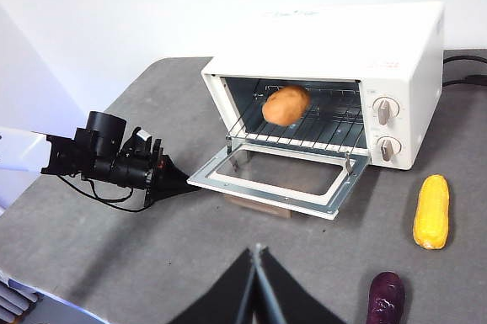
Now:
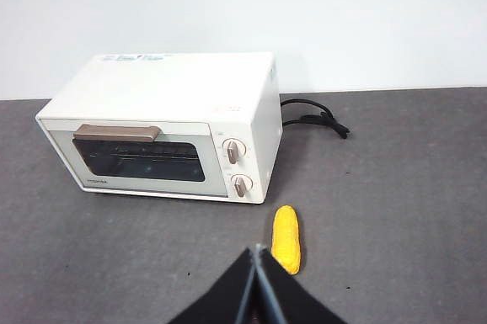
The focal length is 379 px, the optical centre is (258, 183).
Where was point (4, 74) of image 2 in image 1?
[174, 33]
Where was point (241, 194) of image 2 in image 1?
[386, 158]
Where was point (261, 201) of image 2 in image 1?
[408, 167]
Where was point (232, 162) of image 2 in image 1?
[381, 122]
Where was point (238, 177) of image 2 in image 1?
[386, 139]
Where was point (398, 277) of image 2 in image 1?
out of view
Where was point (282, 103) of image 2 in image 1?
[446, 61]
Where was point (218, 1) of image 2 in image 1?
out of view
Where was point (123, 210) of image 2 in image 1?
[267, 164]
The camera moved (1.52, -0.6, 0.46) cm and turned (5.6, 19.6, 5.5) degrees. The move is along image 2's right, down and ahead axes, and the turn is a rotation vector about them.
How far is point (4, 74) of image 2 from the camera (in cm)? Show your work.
Match in image 1: (174, 33)
Lens distortion: small
Corrected for the turn = (174, 33) rotated by (-5.6, -19.6, -5.5) degrees = (11, 71)
Parallax in x = 11 - 4 = 7 px, too small to triangulate
Depth by eye: about 101.6 cm
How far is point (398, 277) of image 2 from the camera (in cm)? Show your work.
Match in image 1: out of view, so can't triangulate
Depth by eye: about 56.2 cm
